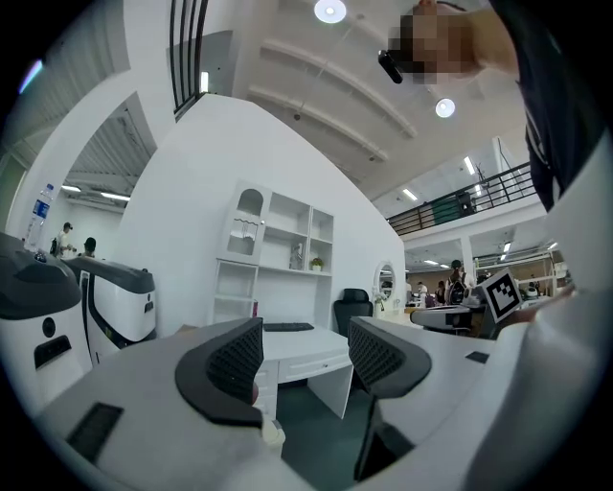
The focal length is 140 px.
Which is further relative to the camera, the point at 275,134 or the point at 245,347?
the point at 275,134

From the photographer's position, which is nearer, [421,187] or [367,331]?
[367,331]

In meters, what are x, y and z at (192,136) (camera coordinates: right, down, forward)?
(-1.437, -1.363, 1.236)

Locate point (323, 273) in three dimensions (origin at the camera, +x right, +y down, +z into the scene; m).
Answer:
(0.147, 0.264, 1.360)

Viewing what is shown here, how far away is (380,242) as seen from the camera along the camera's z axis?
233.9 centimetres

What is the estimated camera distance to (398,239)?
2.70 m

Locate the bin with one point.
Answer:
(272, 434)

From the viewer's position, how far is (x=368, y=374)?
63 millimetres

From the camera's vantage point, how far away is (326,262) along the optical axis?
1.50 meters

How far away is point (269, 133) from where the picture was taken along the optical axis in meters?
1.74

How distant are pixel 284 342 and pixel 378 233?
87.61 inches

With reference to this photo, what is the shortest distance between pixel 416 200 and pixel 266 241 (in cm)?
710.8

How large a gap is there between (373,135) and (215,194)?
21.858ft

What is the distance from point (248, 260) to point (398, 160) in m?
7.39

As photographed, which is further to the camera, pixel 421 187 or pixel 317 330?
pixel 421 187

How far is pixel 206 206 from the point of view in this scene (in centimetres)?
122.5

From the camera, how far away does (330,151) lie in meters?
5.54

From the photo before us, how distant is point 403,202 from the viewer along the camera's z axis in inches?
236.57
